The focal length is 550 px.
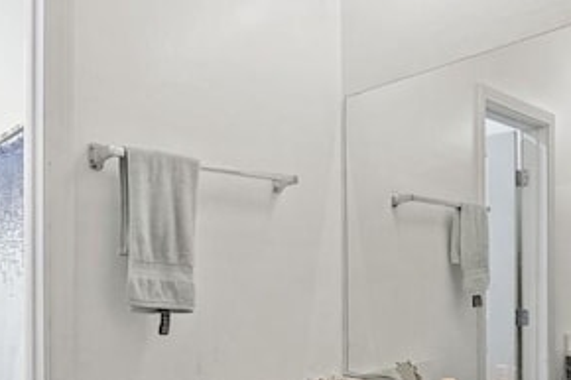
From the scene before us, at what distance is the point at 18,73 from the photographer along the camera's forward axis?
264 centimetres

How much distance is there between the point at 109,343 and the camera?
1.22 m

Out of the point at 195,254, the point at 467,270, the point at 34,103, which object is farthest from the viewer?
the point at 467,270

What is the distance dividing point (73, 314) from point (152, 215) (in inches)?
11.6

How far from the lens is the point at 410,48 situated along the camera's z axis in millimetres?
1863

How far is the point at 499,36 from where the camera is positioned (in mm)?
1715

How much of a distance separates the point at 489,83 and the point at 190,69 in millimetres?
815

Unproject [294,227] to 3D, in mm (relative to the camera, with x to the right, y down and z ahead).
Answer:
(16, 120, 1737)

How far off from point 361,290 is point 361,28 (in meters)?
0.84

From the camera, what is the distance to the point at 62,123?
3.96ft

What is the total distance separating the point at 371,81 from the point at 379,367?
903 millimetres

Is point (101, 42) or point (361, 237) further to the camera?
point (361, 237)

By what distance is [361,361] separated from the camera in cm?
180

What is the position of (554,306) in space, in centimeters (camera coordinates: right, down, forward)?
(67, 31, 157)

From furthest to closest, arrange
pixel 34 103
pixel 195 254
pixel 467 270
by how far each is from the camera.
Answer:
pixel 467 270
pixel 195 254
pixel 34 103

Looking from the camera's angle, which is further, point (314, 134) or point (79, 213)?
point (314, 134)

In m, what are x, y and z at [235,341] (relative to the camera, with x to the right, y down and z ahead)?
(-0.14, 0.42, 1.50)

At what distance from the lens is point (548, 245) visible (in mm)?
1602

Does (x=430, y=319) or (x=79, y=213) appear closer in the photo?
(x=79, y=213)

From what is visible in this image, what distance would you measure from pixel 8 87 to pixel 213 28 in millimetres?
1539

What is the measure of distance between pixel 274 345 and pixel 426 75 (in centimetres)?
91

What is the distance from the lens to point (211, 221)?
1501mm

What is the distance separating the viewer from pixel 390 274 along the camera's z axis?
1834 millimetres
